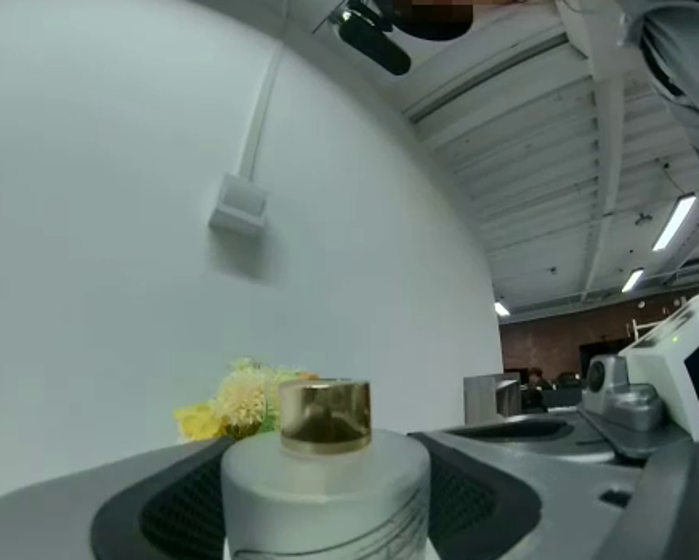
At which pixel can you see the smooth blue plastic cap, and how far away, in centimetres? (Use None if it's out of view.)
None
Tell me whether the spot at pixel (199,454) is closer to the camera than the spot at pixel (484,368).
Yep.
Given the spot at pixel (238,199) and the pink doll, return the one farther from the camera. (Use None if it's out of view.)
None
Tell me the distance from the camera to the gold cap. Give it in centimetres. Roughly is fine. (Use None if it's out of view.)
8
